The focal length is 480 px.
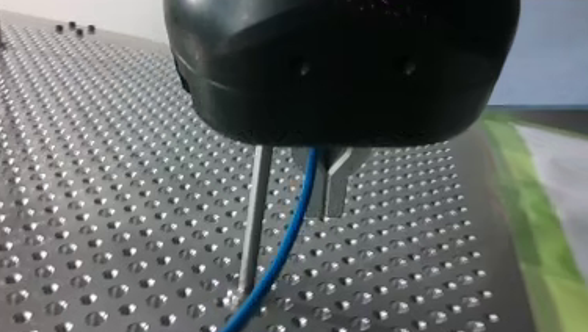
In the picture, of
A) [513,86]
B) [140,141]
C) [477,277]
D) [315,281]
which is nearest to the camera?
[315,281]

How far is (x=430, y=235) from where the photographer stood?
1.078 feet

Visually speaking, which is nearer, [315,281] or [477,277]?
[315,281]

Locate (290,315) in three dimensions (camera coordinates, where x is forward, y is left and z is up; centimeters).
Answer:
(23.7, 0.2, -7.5)

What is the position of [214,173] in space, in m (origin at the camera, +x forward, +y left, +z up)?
(0.363, 0.061, -0.005)

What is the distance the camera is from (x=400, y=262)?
0.29 meters

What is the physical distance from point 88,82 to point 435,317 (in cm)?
40.8

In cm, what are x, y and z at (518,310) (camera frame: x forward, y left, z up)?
(26.8, -12.6, -8.2)

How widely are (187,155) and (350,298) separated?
0.19 m

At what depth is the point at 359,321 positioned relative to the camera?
24.1 centimetres

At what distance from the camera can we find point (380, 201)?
1.178 feet

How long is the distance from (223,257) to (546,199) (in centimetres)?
29.0

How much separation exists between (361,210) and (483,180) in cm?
14.5

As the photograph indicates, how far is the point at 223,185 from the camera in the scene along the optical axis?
0.34m

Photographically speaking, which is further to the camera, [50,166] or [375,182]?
[375,182]

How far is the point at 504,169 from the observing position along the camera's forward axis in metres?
0.45

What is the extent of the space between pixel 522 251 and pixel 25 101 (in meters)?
0.42

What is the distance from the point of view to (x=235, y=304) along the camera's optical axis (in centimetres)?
23.8

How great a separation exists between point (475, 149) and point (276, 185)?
0.24 metres

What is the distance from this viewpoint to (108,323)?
215mm

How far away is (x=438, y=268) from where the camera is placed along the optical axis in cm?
29.3

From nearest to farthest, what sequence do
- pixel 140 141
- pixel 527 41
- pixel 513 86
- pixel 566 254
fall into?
pixel 566 254 → pixel 140 141 → pixel 513 86 → pixel 527 41

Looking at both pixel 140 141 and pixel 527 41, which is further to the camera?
pixel 527 41
